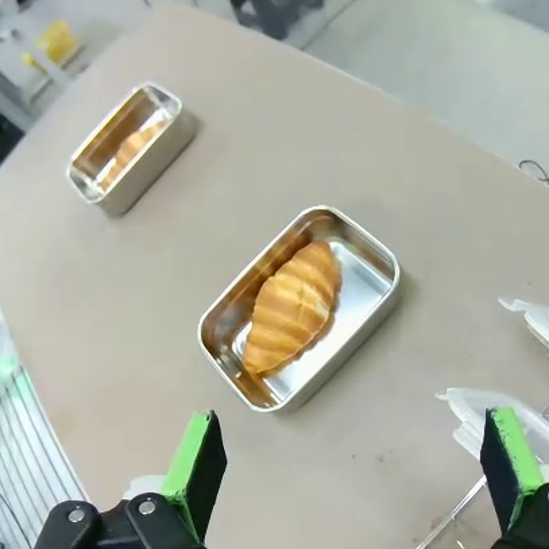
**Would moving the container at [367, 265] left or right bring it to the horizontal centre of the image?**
Left.

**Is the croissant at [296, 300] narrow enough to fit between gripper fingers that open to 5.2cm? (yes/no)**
No.

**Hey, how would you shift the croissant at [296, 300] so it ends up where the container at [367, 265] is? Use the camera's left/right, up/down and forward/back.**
7.0cm to the right, 3.3cm up, 3.4cm forward.

